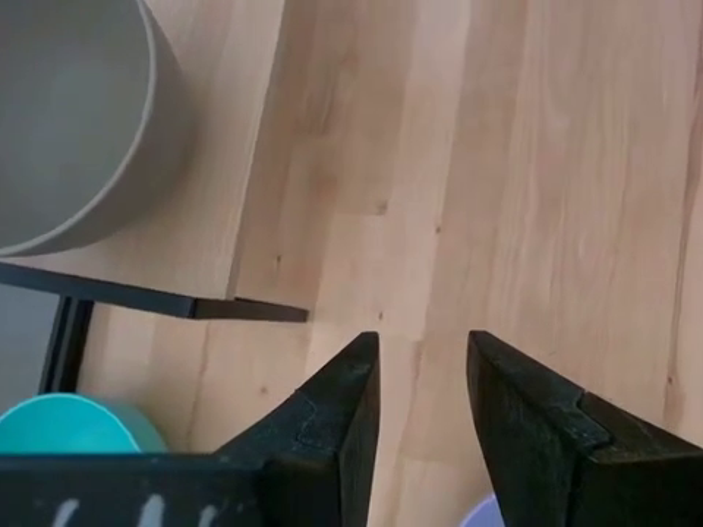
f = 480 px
The forward offset of the olive-grey bowl @ (53, 119) from the gripper's fingertips along the gripper's axis is 17.2 centimetres.
The forward offset of the cyan-blue bowl @ (59, 423) from the gripper's fingertips along the gripper's axis is 21.1 centimetres.
Taken left-right from the claw, the cyan-blue bowl @ (59, 423) is located 27.2 centimetres to the left.
